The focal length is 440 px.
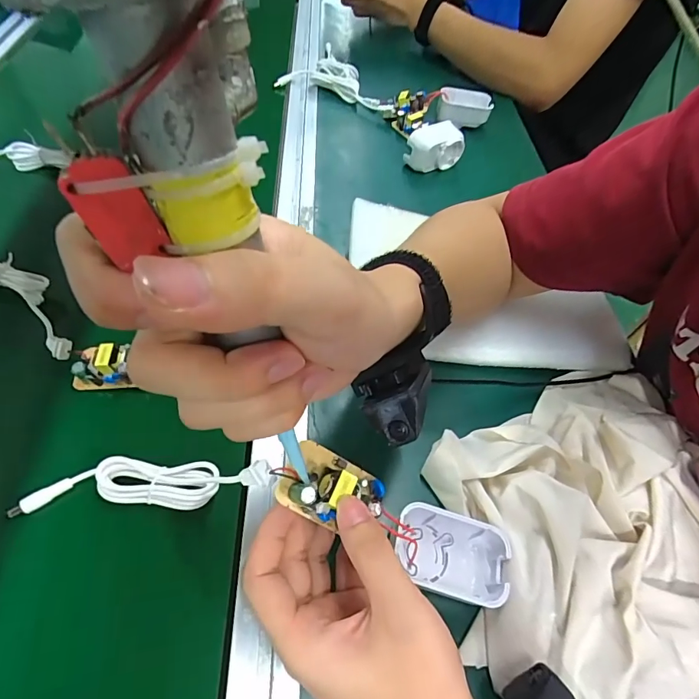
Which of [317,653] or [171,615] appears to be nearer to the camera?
[317,653]

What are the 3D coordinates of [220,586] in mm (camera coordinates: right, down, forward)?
(-92, 168, 310)

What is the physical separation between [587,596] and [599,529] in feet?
0.14

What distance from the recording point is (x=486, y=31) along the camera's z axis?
66.0 centimetres

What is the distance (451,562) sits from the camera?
0.28 m

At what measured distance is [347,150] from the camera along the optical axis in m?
0.56

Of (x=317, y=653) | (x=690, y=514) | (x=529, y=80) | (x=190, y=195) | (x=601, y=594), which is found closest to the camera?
(x=190, y=195)

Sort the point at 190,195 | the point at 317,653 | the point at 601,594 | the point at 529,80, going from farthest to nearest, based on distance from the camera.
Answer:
the point at 529,80 > the point at 601,594 > the point at 317,653 > the point at 190,195

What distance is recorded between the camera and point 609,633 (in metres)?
0.24

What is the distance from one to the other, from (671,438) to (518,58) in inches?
24.02

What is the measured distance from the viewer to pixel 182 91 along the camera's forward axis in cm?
9.3

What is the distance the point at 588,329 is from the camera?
1.230ft

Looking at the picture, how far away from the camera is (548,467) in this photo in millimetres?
291

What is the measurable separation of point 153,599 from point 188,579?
0.94 inches

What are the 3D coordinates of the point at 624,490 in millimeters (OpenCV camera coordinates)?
(177, 90, 281)

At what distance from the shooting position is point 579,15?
624 mm

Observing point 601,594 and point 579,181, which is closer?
point 601,594

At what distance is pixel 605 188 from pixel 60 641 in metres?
0.44

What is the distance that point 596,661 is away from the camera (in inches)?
9.33

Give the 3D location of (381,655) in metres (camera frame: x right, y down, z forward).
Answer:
(0.014, 0.134, 0.192)

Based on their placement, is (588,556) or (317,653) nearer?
(317,653)

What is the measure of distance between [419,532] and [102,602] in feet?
0.69

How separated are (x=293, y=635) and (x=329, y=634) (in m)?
0.02
